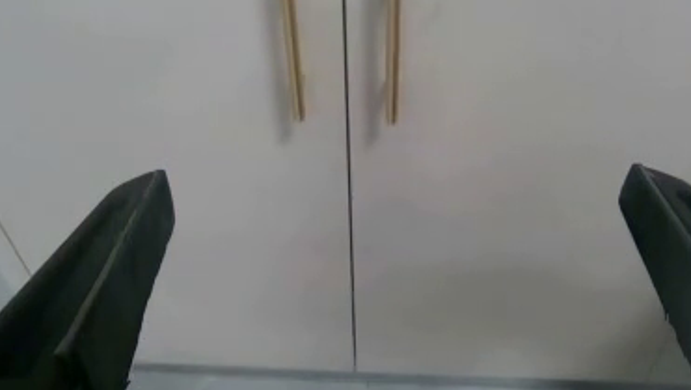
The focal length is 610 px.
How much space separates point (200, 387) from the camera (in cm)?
104.7

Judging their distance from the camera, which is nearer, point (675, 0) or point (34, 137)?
point (675, 0)

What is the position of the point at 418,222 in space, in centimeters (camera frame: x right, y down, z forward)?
(8.3, 3.3, 69.5)

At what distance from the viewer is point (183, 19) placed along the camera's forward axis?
53.7 centimetres

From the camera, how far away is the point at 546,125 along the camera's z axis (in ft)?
1.94

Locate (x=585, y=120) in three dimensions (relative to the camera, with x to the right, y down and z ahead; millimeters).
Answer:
(231, -71, 583)

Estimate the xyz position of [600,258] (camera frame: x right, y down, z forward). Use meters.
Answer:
(0.304, 0.076, 0.716)

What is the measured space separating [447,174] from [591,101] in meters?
0.16

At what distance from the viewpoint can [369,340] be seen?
86.5 centimetres

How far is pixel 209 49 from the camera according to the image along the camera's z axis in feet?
1.82

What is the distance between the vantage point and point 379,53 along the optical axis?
549 millimetres

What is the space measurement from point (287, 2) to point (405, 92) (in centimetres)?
14.7

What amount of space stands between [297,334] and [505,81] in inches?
18.89

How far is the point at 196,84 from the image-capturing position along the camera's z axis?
582 millimetres

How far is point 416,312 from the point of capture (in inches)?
31.98

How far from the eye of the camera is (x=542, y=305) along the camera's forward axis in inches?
30.93

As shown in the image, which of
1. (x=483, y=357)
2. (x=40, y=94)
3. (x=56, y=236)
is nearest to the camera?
(x=40, y=94)

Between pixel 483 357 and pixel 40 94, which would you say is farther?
pixel 483 357

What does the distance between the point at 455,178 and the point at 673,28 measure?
0.24 meters

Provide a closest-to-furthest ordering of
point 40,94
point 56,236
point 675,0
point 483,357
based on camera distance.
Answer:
point 675,0 < point 40,94 < point 56,236 < point 483,357

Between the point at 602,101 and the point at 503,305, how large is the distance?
32.4 centimetres

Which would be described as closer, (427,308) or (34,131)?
(34,131)

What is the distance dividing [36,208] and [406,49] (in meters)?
0.47
